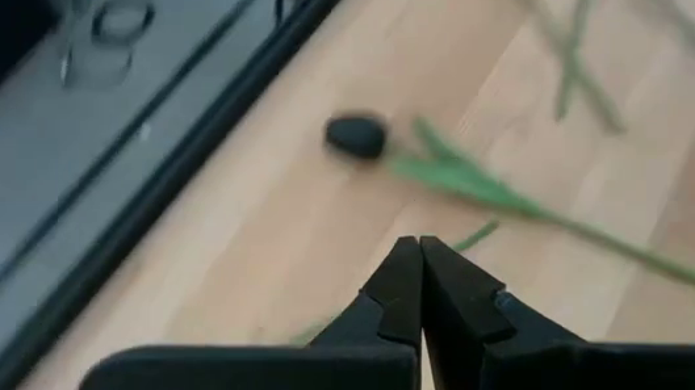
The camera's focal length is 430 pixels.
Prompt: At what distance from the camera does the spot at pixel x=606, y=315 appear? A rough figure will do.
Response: 23 centimetres.

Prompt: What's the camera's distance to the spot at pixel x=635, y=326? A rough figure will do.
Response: 22 centimetres.

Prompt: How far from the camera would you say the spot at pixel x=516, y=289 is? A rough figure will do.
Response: 25 centimetres.

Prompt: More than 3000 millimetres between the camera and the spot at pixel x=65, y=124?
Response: No.

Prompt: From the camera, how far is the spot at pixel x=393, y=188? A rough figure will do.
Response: 30 centimetres.

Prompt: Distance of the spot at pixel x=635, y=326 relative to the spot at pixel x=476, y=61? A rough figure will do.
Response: 21 centimetres.

